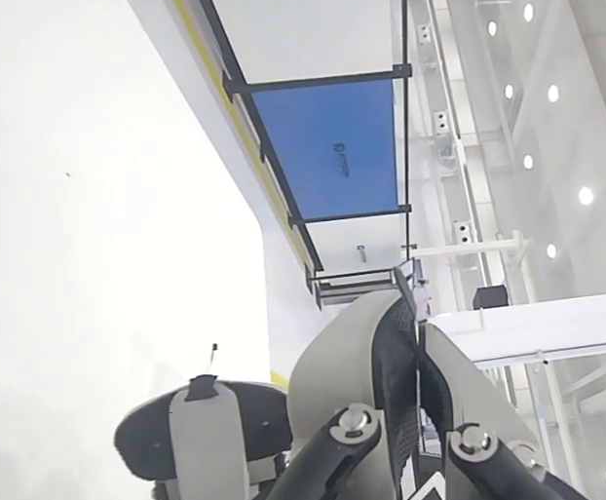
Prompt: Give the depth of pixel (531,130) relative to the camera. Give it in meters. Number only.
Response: 4.48

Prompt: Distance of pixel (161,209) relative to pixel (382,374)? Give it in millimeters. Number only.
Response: 395

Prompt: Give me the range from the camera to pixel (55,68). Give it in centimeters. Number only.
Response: 34

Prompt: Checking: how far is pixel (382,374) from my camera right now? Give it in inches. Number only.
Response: 4

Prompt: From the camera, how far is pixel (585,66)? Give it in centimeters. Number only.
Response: 381

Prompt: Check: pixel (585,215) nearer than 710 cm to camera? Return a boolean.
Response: True

